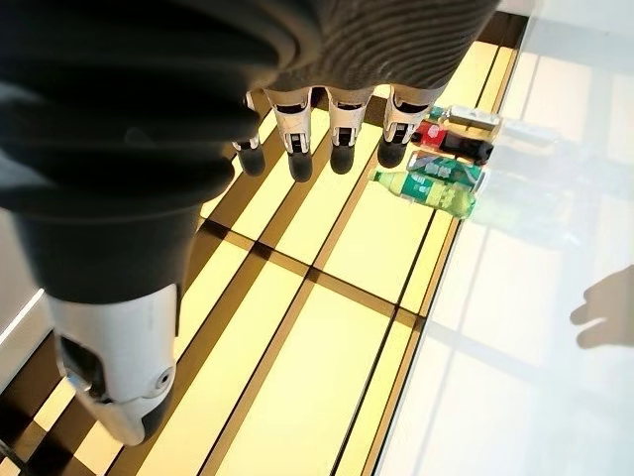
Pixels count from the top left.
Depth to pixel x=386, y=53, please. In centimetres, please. 7.8 cm
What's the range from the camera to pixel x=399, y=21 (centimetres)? 7.0 cm
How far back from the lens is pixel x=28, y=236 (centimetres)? 5.9 cm
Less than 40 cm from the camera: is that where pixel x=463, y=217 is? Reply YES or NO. NO
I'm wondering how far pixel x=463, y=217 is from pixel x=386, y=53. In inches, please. 22.1 in
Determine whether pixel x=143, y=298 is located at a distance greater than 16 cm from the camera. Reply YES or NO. NO
